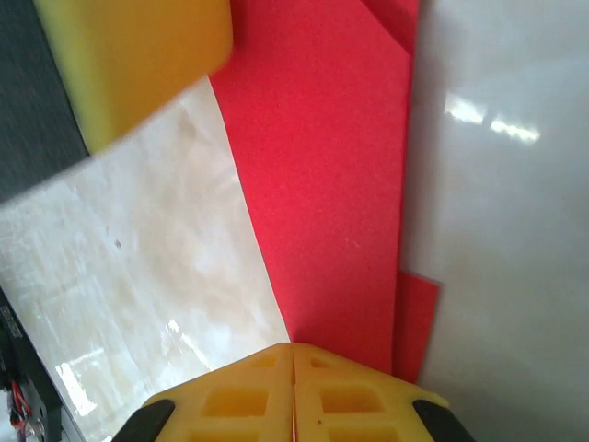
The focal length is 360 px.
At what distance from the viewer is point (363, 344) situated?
78 mm

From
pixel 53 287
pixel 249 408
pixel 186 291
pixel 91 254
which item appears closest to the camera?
pixel 249 408

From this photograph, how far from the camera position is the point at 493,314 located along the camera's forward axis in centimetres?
6.1

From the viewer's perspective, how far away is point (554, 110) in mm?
51

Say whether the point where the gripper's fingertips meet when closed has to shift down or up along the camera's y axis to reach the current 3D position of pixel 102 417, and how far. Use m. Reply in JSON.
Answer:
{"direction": "down", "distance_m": 0.076}

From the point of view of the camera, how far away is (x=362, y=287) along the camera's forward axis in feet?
0.248

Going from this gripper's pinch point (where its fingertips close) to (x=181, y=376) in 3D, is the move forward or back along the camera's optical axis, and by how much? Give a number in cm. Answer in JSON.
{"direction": "forward", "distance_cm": 4.2}

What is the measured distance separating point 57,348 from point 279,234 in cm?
23.3

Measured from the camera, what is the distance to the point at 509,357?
0.061 meters

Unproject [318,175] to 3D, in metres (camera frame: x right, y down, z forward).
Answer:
(0.005, -0.010, 0.077)

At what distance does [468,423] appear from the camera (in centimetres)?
6.7

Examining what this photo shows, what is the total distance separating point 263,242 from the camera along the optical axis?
0.302 feet

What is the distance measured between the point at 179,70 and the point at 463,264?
60 mm

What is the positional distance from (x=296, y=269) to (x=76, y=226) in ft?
0.462

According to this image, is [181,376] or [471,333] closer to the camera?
[471,333]

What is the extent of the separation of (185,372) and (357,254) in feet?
0.304

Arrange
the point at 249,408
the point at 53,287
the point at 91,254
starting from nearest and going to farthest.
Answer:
the point at 249,408 < the point at 91,254 < the point at 53,287

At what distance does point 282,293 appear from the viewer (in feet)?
0.300

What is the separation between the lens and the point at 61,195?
184mm

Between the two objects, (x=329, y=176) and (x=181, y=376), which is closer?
(x=329, y=176)

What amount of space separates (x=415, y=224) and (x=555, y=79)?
3.0 centimetres

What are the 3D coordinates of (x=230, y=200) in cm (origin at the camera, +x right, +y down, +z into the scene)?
(-1.8, -0.7, 9.9)

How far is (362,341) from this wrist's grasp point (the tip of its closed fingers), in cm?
2.3

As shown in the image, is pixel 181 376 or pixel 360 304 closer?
pixel 360 304

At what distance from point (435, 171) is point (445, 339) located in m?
0.031

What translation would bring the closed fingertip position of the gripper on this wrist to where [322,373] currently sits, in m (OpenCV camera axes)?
(0.005, -0.005, -0.020)

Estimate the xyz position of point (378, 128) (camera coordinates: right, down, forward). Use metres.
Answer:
(0.015, -0.018, 0.067)
